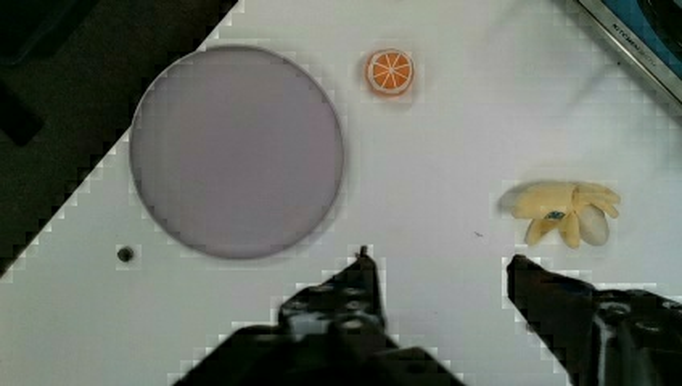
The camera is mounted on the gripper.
Euclidean the peeled banana at x=566, y=211–the orange slice at x=390, y=71:
24cm.
the orange slice physical width:
5cm.
the orange slice distance to camera:
54cm.
